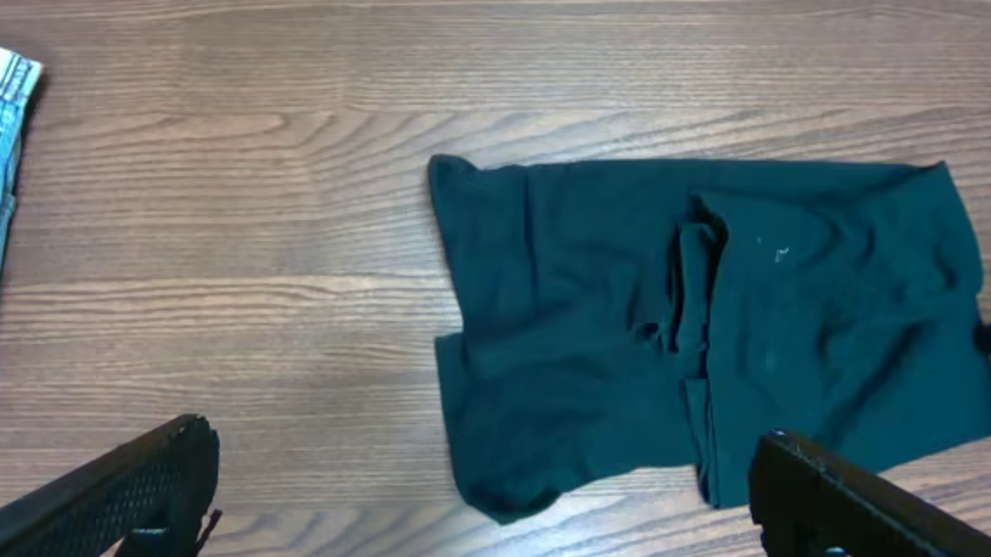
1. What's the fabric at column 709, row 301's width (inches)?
10 in
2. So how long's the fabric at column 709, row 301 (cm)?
41 cm
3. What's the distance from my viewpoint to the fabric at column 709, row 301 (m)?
0.42 m
